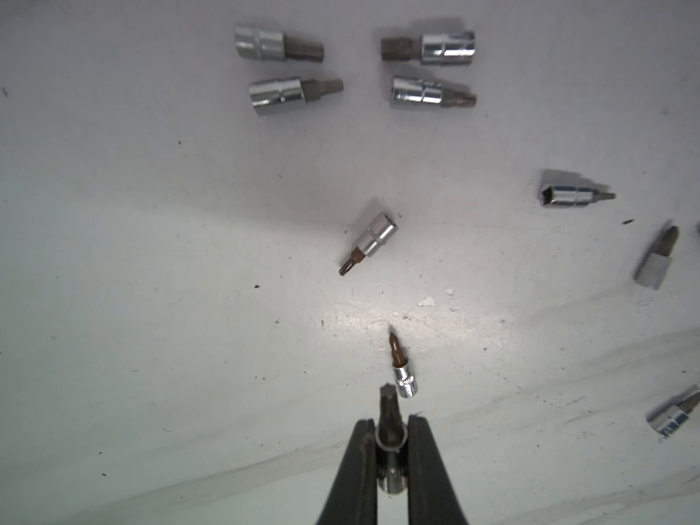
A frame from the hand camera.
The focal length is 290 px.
Find the depth of pixel column 133, row 246. I need it in cm. Tell me briefly. Approximately 15.3cm.
Give the depth of pixel column 182, row 253 relative to the camera. I need it in cm. Answer in a sentence. It's roughly 15.4cm from the lens.
Work out how far pixel column 390, row 155 is from pixel column 133, row 246. I need it in cm. Answer in a sentence. I'd say 13.0cm.
Pixel column 197, row 61 vs pixel column 607, row 302: is the first one nearer the camera? Yes or no? yes
So how far away from us is pixel column 653, row 50 in this picture in cm? Tell me briefly. 11.7cm.
How far does the camera sit from pixel column 390, row 155 in cm? Tell me briefly. Roughly 13.5cm.
Depth estimate for pixel column 629, row 120, please. I need it in cm. Tell me briefly. 12.6cm from the camera.
